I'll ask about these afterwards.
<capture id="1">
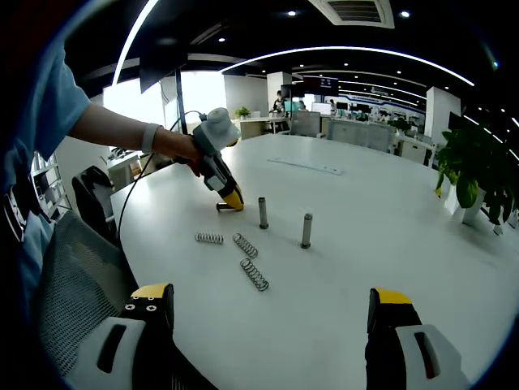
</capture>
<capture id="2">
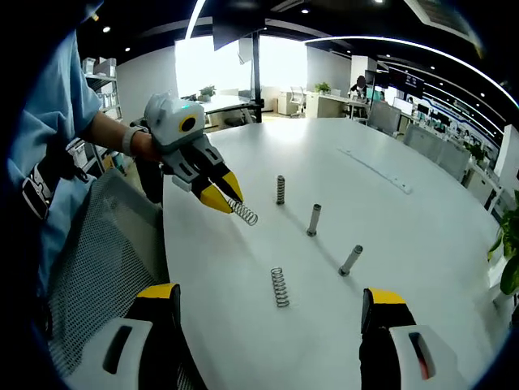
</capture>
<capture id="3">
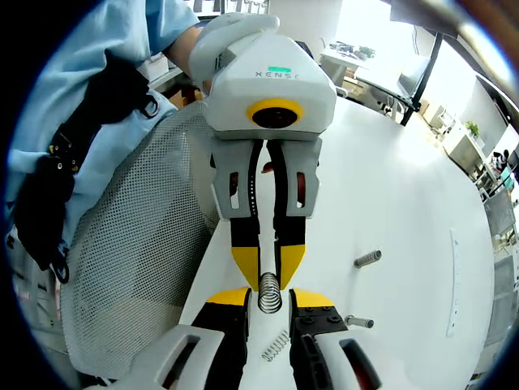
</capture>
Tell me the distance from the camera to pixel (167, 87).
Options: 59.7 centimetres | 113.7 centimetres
113.7 centimetres

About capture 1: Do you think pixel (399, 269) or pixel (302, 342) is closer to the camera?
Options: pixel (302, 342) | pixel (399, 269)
pixel (302, 342)

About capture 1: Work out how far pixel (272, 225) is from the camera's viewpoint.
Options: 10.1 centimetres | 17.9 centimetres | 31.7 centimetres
31.7 centimetres

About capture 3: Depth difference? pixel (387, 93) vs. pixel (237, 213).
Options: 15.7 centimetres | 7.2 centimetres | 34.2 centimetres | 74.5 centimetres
34.2 centimetres

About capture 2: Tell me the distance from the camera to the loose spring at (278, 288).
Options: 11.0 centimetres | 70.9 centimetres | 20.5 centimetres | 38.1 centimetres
20.5 centimetres

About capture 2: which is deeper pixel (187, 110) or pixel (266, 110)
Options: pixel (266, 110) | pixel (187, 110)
pixel (266, 110)

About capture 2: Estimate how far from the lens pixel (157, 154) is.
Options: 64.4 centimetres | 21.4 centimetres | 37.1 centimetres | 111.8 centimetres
21.4 centimetres

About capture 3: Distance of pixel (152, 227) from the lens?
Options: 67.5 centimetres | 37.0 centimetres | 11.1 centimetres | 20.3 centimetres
20.3 centimetres

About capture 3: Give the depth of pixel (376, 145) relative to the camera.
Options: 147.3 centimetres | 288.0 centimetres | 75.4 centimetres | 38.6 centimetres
38.6 centimetres

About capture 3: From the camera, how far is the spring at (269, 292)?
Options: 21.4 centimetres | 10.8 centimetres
10.8 centimetres

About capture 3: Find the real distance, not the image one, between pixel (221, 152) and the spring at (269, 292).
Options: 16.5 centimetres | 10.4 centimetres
10.4 centimetres

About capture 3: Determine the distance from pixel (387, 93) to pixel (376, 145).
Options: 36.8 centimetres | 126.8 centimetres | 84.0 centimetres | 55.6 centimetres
36.8 centimetres

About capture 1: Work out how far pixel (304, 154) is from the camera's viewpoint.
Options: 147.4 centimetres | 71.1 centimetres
71.1 centimetres

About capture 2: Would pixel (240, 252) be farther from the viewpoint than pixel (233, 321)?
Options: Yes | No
Yes

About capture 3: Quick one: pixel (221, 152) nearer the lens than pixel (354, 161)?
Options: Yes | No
Yes

